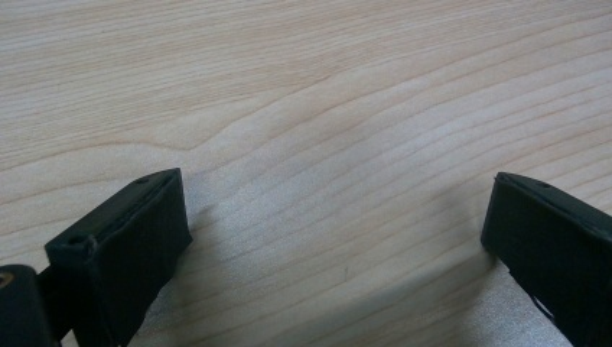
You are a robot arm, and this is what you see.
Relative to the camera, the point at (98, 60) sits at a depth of 5 inches.
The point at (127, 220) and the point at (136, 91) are 3 inches apart.
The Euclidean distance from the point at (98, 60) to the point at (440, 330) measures 6 inches.
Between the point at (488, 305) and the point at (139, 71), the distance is 6 inches.
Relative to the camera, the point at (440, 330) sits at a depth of 4 inches.
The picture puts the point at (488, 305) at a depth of 4 inches.
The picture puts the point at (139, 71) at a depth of 5 inches.
